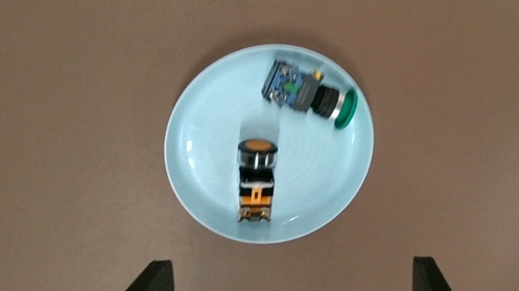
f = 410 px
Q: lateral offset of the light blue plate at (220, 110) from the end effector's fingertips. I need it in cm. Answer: left 7.7 cm
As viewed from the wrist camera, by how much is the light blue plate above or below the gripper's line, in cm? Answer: up 4.9 cm
